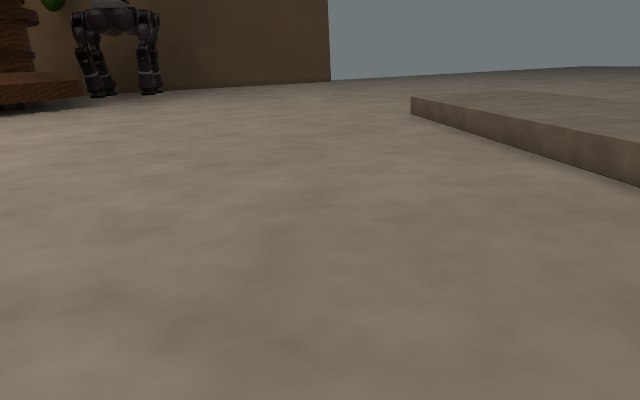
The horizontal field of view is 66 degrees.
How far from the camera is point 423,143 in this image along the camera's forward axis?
892 mm

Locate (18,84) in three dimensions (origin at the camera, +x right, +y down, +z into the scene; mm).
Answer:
(-1294, -496, 2105)

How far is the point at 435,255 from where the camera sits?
0.385 m

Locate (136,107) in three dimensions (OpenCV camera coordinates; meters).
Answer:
(-0.825, -0.416, 2.206)

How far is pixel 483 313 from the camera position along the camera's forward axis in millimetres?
295

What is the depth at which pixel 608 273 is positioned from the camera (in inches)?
13.35

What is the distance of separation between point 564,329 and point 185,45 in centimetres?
396.0

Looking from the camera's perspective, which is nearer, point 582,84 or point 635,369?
point 635,369

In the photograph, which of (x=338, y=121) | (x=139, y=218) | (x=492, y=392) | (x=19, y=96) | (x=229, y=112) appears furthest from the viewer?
(x=19, y=96)

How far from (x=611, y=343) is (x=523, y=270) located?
0.096 metres

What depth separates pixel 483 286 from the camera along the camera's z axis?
33.0 centimetres

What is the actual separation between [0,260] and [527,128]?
70.7 cm

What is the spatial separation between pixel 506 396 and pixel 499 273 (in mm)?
137

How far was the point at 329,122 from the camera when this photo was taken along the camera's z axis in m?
1.280

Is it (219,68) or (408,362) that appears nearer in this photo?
(408,362)

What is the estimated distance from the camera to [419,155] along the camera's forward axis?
78.4 centimetres

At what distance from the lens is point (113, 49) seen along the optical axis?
12.394 ft

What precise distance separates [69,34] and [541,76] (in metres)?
3.385

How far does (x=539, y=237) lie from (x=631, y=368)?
0.604 feet

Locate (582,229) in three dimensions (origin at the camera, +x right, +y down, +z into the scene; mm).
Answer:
(227, 26, 425)

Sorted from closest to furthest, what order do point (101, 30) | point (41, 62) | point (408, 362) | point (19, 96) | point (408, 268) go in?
point (408, 362) < point (408, 268) < point (19, 96) < point (101, 30) < point (41, 62)

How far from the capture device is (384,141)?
3.073 feet

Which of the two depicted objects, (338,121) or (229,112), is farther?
(229,112)
